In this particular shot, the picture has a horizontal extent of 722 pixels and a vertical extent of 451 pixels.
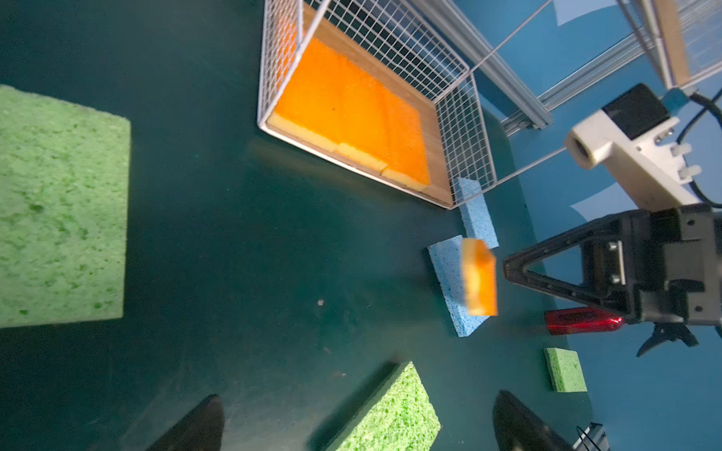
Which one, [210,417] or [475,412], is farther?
[475,412]

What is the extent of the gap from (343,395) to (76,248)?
0.199 m

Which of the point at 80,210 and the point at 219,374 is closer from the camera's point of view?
the point at 80,210

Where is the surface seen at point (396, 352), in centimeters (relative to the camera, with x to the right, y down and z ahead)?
(3.7, 12.4, 26.8)

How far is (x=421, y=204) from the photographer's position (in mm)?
380

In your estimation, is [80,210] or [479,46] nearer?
[80,210]

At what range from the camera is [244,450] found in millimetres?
163

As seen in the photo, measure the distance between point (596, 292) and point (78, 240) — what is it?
0.323 m

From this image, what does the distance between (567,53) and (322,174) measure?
0.625 m

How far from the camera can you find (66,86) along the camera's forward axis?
17.5cm

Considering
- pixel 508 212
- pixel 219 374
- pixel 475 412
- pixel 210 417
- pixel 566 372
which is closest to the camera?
pixel 210 417

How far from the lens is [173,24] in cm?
23.5

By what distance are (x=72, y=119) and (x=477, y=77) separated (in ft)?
2.168

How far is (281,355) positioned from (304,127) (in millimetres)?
182

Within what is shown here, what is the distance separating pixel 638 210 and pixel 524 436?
0.645ft

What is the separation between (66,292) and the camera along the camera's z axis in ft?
0.420

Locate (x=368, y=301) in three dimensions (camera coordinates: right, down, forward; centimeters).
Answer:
(0.8, 7.3, 26.7)

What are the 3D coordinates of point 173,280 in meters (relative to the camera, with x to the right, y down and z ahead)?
(-0.123, 0.034, 0.172)

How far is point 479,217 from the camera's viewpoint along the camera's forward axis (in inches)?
17.70

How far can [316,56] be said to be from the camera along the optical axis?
284mm

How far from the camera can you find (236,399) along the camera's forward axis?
6.71 inches

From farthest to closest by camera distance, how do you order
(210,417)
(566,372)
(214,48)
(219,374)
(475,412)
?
(566,372) → (475,412) → (214,48) → (219,374) → (210,417)

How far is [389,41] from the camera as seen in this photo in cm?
45.9
